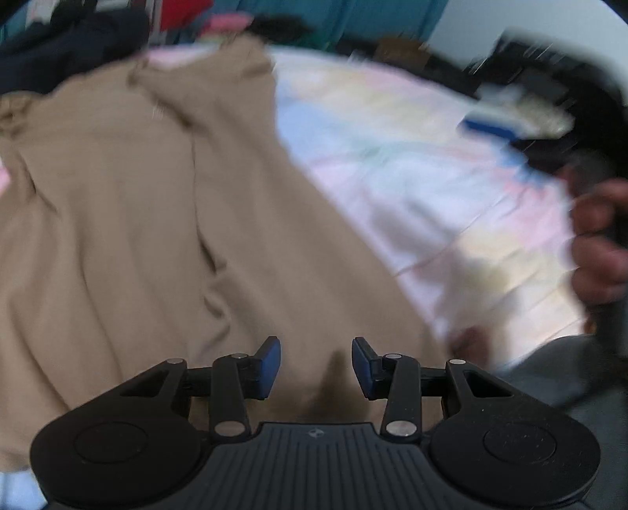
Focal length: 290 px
Relative to the camera, the point at 454,46 sits at a depth of 135 cm.
The straight-line distance between the point at 471,449 and the point at 143,447 is 7 cm.
The depth of the point at 256,500 is 4 cm.
Measured point to point, the point at 454,46 and the point at 482,452 are 224 cm apart.
